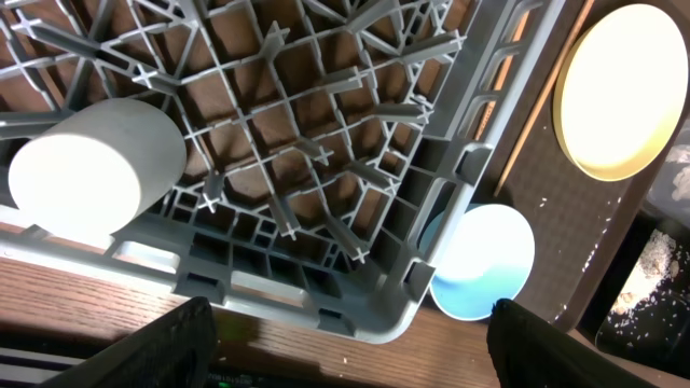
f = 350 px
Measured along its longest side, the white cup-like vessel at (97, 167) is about 4 inches.
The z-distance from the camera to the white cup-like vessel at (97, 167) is 7 inches.
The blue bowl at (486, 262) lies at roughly 15 inches from the camera.
